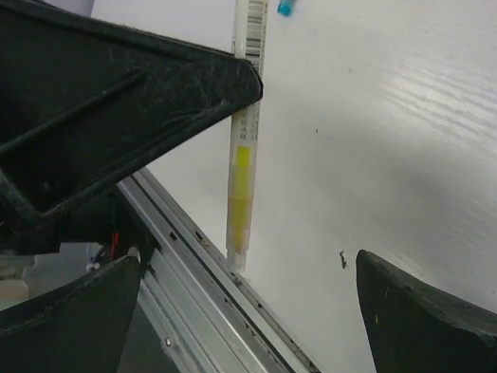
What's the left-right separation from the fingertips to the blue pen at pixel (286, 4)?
From here, 1.1 inches right.

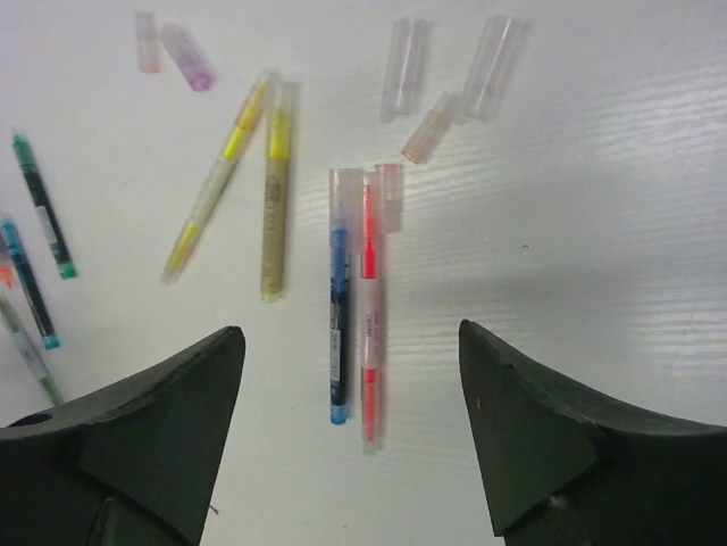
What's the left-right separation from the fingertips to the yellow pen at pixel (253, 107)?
From here, 2.1 inches left.

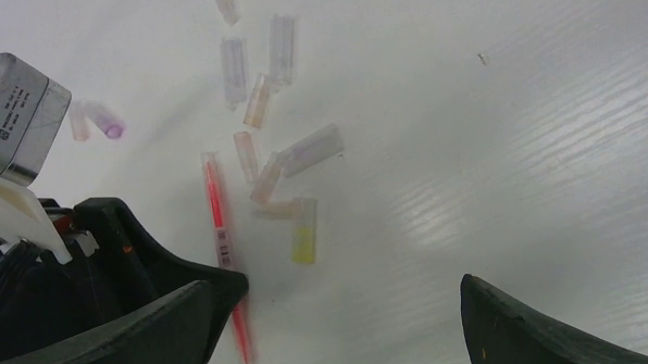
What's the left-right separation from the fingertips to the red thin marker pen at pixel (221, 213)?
From here, 3.2 inches left.

